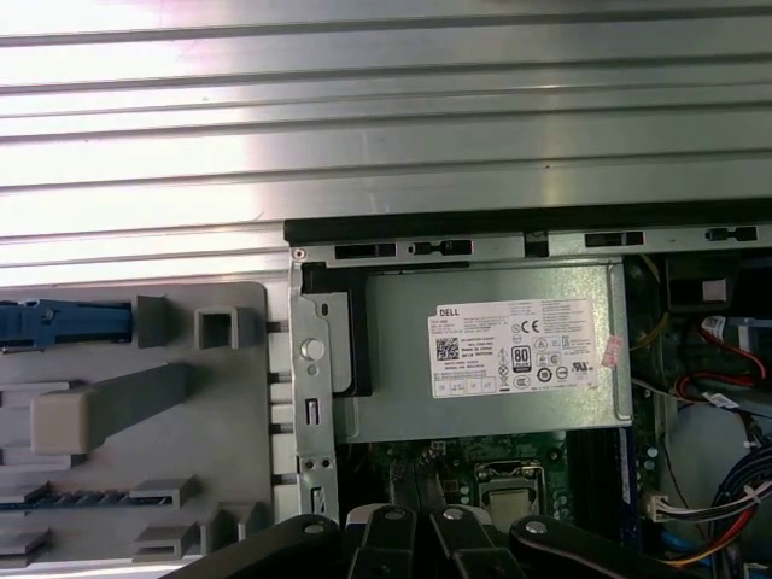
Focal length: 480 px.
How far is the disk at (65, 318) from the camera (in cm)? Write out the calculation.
True size ≈ 2.4 cm
Edges: (64, 300), (67, 342)
Size in the image = √((67 - 64)² + (342 - 300)²) = 42 px
Distance = focal length · true size / size in the image = 480 · 2.4 / 42 = 27.4 cm
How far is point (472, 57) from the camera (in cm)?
38.4
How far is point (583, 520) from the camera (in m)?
0.354
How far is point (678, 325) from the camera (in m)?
0.363
